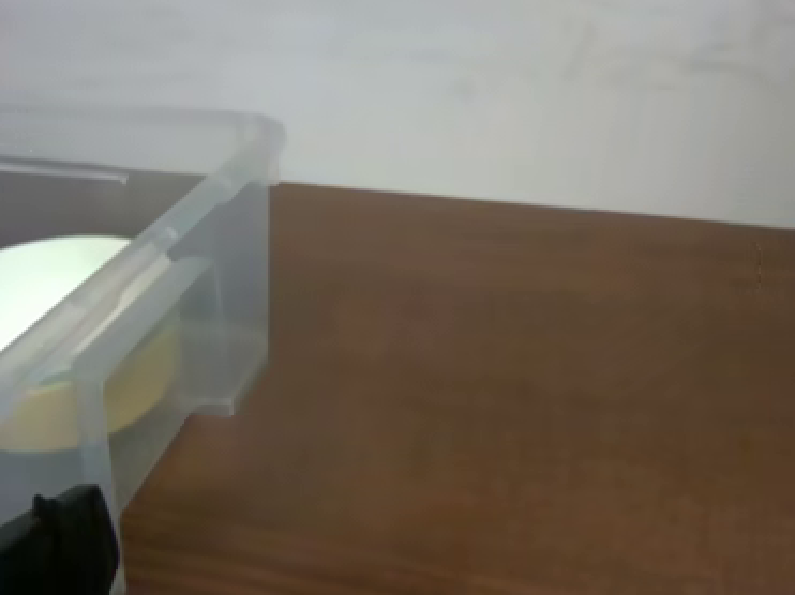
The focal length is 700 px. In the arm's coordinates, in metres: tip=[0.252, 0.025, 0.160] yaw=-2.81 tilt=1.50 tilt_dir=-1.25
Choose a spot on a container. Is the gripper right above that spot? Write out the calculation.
Container: at (151, 176)
Going straight down, the gripper lands: below the picture
Error right in the picture ≈ -0.163 m
Error up in the picture ≈ 0.296 m
Picture right, in the arm's axes = (cos(yaw), sin(yaw)) = (cos(-2.81), sin(-2.81)) = (-0.946, -0.326)
Picture up, in the arm's axes = (-sin(yaw), cos(yaw)) = (0.326, -0.946)
Move = error right × picture right + error up × picture up = -0.163 × (-0.946, -0.326) + 0.296 × (0.326, -0.946) = (0.251, -0.227) m
Goal = tip + move = (0.252, 0.025) + (0.251, -0.227) = (0.503, -0.202) m
Length of the move = √(0.251² + (-0.227)²) = 0.338 m
Lined up (within 0.02 m)? 0.338 ≥ 0.02, so no
